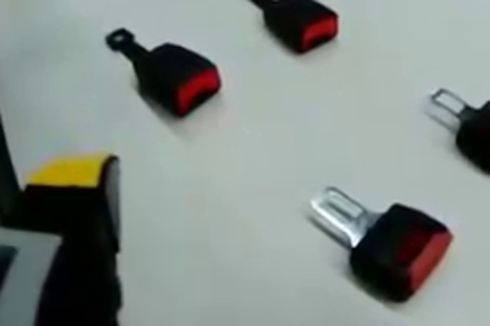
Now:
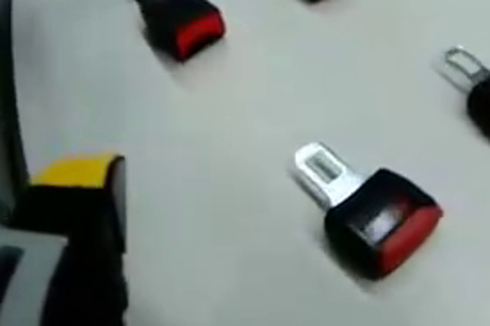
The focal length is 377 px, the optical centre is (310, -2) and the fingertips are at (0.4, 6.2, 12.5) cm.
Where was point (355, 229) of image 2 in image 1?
[381, 258]
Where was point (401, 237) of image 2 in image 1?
[423, 261]
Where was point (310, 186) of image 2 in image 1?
[329, 227]
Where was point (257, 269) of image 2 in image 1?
[291, 307]
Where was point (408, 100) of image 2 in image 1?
[403, 141]
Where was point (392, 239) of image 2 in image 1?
[416, 264]
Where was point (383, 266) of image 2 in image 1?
[410, 287]
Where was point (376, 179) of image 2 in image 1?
[391, 213]
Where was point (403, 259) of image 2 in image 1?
[423, 280]
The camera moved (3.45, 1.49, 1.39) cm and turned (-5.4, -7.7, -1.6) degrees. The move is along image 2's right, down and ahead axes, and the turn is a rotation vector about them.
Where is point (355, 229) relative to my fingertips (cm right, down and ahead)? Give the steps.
Same point in image 1: (381, 258)
Lens distortion: too large to triangulate
Depth by eye ≈ 15.2 cm
Right of the camera ≈ 2.1 cm
Down from the camera ≈ 10.8 cm
From the fingertips = (right, down, depth) - fingertips = (2.1, 10.8, 15.2) - (0.4, 6.2, 12.5) = (1.7, 4.6, 2.7) cm
Between the fingers? no
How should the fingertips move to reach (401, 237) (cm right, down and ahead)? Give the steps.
Same point in image 1: (423, 261)
Lens distortion: too large to triangulate
Depth by eye ≈ 14.7 cm
Right of the camera ≈ 4.3 cm
Down from the camera ≈ 11.2 cm
From the fingertips = (right, down, depth) - fingertips = (4.3, 11.2, 14.7) - (0.4, 6.2, 12.5) = (3.9, 5.0, 2.2) cm
Between the fingers? no
